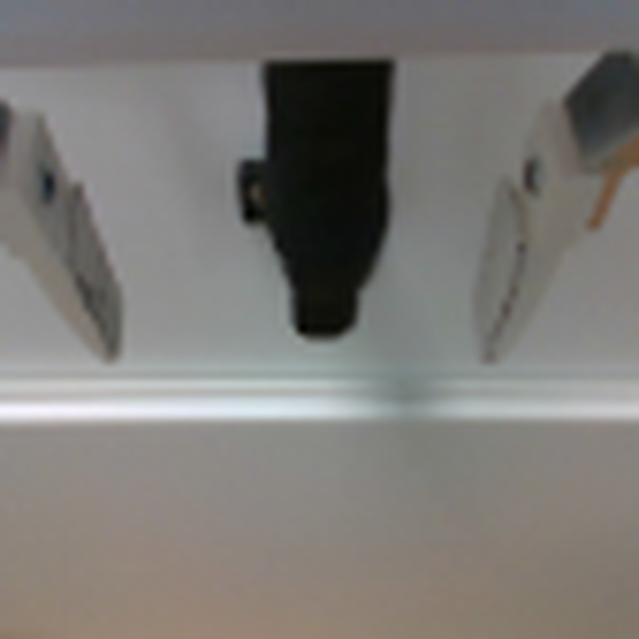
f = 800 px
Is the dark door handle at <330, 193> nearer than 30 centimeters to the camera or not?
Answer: Yes.
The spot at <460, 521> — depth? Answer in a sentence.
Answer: Along the camera's viewing axis, the spot at <460, 521> is 37.1 centimeters out.
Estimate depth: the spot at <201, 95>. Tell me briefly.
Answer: The spot at <201, 95> is at a depth of 24.2 centimeters.
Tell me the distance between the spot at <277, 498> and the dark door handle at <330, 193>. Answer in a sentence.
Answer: The estimated distance from the dark door handle at <330, 193> to the spot at <277, 498> is 20.3 centimeters.
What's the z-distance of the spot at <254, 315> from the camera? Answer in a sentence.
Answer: In camera coordinates, the spot at <254, 315> has a depth of 30.5 centimeters.
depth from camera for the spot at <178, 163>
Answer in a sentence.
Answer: From the viewpoint of this photo, the spot at <178, 163> is 25.9 centimeters away.
